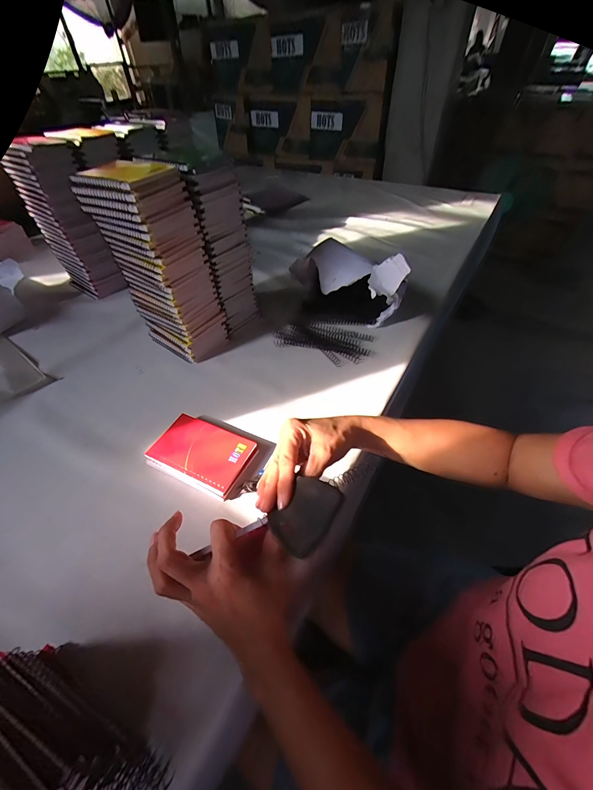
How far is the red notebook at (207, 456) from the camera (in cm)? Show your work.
Edge pixels: (163, 433), (241, 473)
True size ≈ 12.3 cm
Size in the image = √((241 - 163)² + (473 - 433)²) = 88 px
Focal length ≈ 310 px
Depth = focal length · true size / size in the image = 310 · 12.3 / 88 = 43.3 cm
